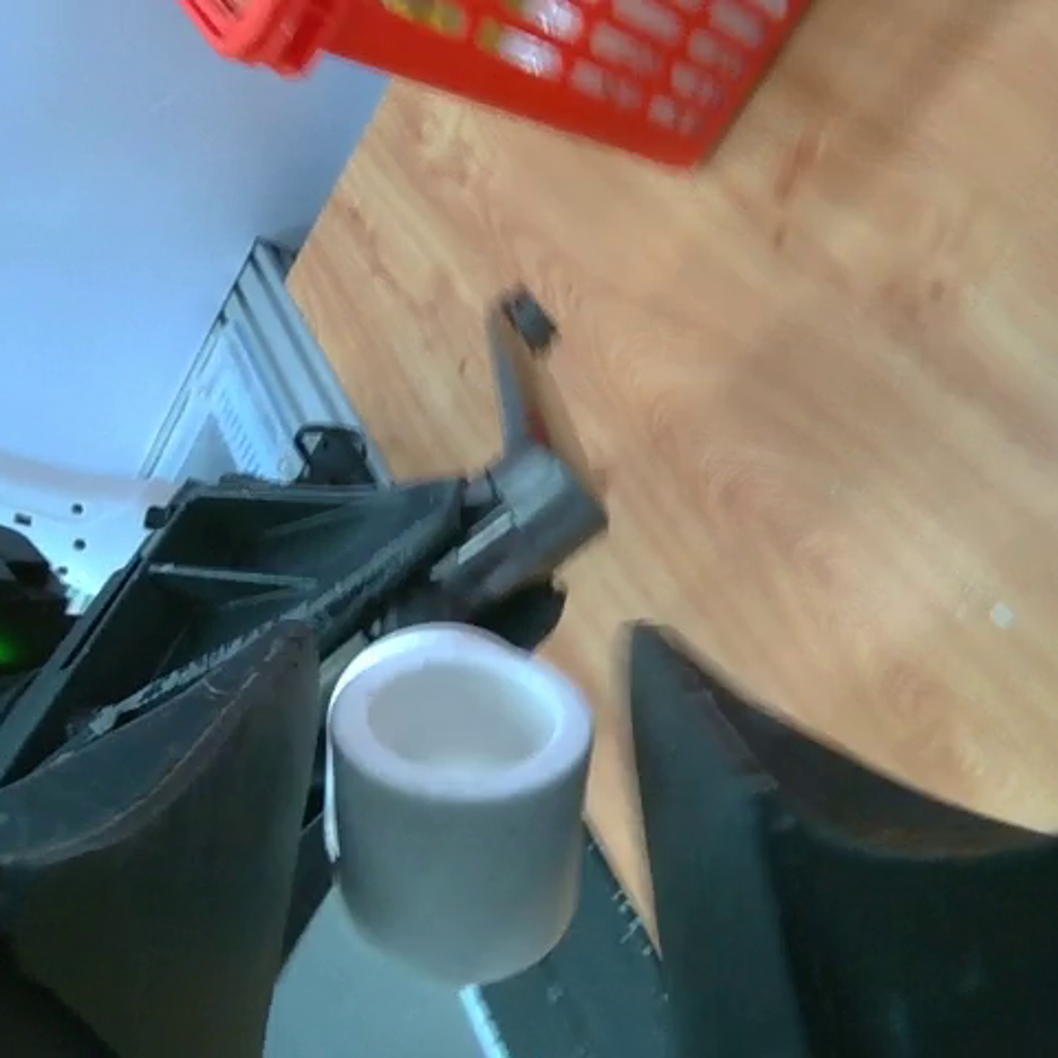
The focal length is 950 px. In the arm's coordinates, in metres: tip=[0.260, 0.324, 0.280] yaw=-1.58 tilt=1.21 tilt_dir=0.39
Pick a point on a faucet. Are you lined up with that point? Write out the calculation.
Faucet: pixel (530, 514)
Where the gripper would land if it went straight down: (1020, 657)
Offset right in the image ≈ -0.017 m
Offset up in the image ≈ 0.026 m
Image right, in the arm's axes = (cos(yaw), sin(yaw)) = (cos(-1.58), sin(-1.58)) = (-0.009, -1.000)
Image up, in the arm's axes = (-sin(yaw), cos(yaw)) = (1.000, -0.009)
Move = offset right · image right + offset up · image up = -0.017 · (-0.009, -1.000) + 0.026 · (1.000, -0.009) = (0.026, 0.017) m
New position = tip + move = (0.260, 0.324) + (0.026, 0.017) = (0.286, 0.341) m
Distance to move = √(0.026² + 0.017²) = 0.031 m
Lined up (within 0.02 m)? 0.031 ≥ 0.02, so no
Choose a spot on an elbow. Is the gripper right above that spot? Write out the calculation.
Elbow: pixel (457, 796)
Where the gripper would land if it went straight down: (1020, 657)
Offset right in the image ≈ 0.012 m (measured in the arm's xy plane; from this camera angle, the point appears left of the landing spot)
Offset up in the image ≈ -0.023 m
Image right, in the arm's axes = (cos(yaw), sin(yaw)) = (cos(-1.58), sin(-1.58)) = (-0.009, -1.000)
Image up, in the arm's axes = (-sin(yaw), cos(yaw)) = (1.000, -0.009)
Move = offset right · image right + offset up · image up = 0.012 · (-0.009, -1.000) + (-0.023) · (1.000, -0.009) = (-0.023, -0.012) m
New position = tip + move = (0.260, 0.324) + (-0.023, -0.012) = (0.237, 0.312) m
Distance to move = √((-0.023)² + (-0.012)²) = 0.026 m
Lined up (within 0.02 m)? 0.026 ≥ 0.02, so no
